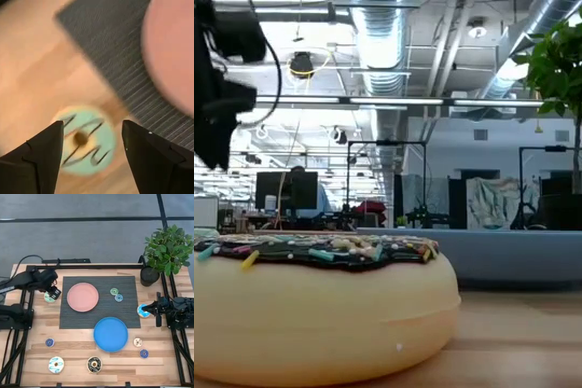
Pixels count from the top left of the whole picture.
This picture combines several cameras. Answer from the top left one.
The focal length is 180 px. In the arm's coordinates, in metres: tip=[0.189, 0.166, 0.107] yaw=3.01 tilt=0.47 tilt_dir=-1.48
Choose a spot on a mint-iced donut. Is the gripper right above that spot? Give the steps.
Mint-iced donut: at (82, 141)
Going straight down, the gripper lands at: (96, 124)
Gap right in the image ≈ -0.016 m
Gap up in the image ≈ -0.021 m
Image right, in the arm's axes = (cos(yaw), sin(yaw)) = (cos(3.01), sin(3.01)) = (-0.991, 0.131)
Image up, in the arm's axes = (-sin(yaw), cos(yaw)) = (-0.131, -0.991)
Move = gap right · image right + gap up · image up = -0.016 · (-0.991, 0.131) + (-0.021) · (-0.131, -0.991) = (0.019, 0.019) m
New position = tip + move = (0.189, 0.166) + (0.019, 0.019) = (0.208, 0.185) m
Distance to move = √(0.019² + 0.019²) = 0.027 m
Lined up (within 0.02 m)? 0.027 ≥ 0.02, so no
